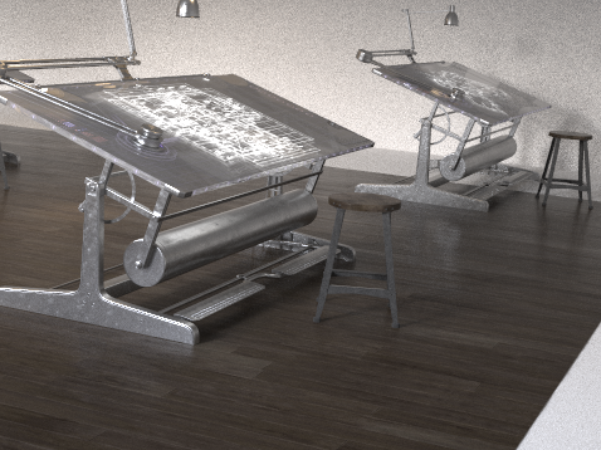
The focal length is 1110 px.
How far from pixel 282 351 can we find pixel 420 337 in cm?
64

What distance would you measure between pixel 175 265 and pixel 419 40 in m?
6.32

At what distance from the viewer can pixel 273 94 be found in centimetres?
609

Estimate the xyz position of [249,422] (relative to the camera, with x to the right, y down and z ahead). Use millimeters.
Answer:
(-163, 635, 3591)

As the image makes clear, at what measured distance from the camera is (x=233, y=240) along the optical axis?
4.98m

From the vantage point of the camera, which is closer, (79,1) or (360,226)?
(360,226)

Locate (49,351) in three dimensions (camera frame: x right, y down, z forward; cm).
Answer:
(-93, 47, 416)

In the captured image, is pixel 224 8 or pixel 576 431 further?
pixel 224 8

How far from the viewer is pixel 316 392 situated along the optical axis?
3899 mm

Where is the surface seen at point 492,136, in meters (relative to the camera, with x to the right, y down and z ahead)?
(1.76, -0.82, 10.20)

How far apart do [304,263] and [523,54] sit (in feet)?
17.1

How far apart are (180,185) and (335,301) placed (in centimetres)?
125

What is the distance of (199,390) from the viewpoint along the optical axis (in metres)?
3.85

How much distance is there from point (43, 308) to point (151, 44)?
7246 mm

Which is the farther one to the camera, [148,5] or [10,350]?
[148,5]

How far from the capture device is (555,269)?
19.8 feet

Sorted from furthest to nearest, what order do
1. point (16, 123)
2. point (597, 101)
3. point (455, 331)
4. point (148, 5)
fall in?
point (148, 5) → point (16, 123) → point (597, 101) → point (455, 331)

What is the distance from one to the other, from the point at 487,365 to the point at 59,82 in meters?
8.64

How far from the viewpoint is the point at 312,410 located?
3.73 m

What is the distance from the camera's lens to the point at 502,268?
5.98 meters

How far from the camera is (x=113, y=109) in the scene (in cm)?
472

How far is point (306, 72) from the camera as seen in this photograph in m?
10.8

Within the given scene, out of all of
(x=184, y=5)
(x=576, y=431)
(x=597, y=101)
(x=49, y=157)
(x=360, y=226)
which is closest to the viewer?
(x=576, y=431)
